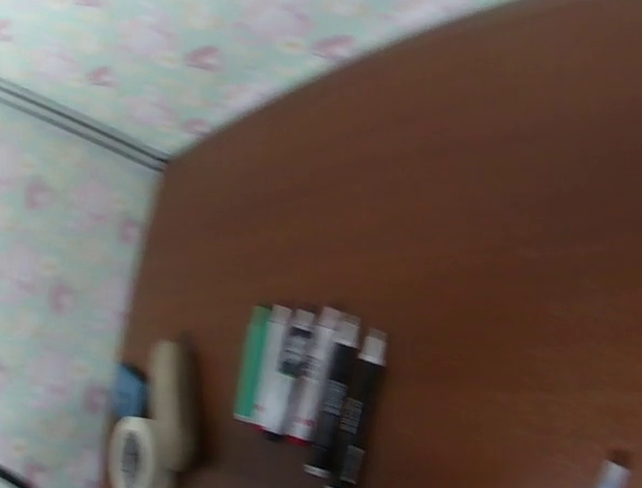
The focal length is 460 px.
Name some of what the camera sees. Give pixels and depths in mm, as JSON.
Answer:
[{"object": "tape roll", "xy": [135, 455], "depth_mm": 509}]

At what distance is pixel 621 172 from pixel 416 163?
0.190 meters

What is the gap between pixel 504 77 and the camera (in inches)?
14.64

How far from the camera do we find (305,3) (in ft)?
1.635

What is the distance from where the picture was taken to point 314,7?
503mm

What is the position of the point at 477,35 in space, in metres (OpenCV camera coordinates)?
(0.161, -0.216, 0.410)

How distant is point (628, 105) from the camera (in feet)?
0.920

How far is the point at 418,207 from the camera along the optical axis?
0.392 meters

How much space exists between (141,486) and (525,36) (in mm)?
652

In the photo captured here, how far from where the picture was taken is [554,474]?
23.7 cm

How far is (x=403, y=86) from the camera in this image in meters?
0.456

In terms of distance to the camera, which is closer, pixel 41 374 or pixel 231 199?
pixel 231 199

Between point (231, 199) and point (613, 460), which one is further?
point (231, 199)

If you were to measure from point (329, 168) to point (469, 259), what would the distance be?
203 mm

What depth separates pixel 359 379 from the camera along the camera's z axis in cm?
36.8

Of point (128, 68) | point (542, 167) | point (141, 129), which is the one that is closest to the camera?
point (542, 167)

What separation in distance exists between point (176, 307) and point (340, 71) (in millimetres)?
383

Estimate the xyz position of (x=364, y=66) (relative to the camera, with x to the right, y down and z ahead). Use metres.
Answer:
(0.053, -0.210, 0.513)
